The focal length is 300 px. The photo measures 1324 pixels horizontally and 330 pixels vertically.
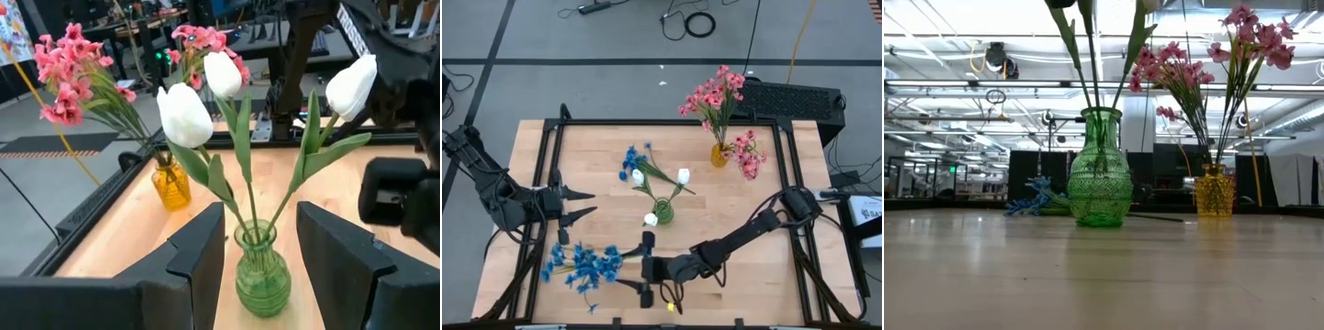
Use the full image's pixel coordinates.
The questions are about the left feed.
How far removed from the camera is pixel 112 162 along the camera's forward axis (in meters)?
2.996

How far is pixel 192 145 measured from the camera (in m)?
0.219

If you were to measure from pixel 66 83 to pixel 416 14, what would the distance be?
4.350 metres

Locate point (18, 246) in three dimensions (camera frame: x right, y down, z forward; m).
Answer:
(-1.411, 0.567, 2.104)

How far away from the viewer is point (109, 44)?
447.6cm

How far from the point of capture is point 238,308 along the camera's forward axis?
42.1 cm

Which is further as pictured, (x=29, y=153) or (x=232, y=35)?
(x=29, y=153)

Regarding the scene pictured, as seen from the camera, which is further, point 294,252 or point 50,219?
point 50,219

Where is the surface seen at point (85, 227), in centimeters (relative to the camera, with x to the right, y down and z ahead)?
(-28.1, 13.2, 62.9)

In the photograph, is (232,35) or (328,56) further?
(232,35)

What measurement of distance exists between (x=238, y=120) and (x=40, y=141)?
4200 millimetres

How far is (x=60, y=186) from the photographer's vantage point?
2769mm

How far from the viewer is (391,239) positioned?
18.54 inches

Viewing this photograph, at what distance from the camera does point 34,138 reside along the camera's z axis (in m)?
3.940

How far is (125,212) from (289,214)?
0.358 m

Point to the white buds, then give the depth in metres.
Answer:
(185, 115), 0.203 metres

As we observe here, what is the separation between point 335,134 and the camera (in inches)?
29.73

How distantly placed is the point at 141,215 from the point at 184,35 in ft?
1.262
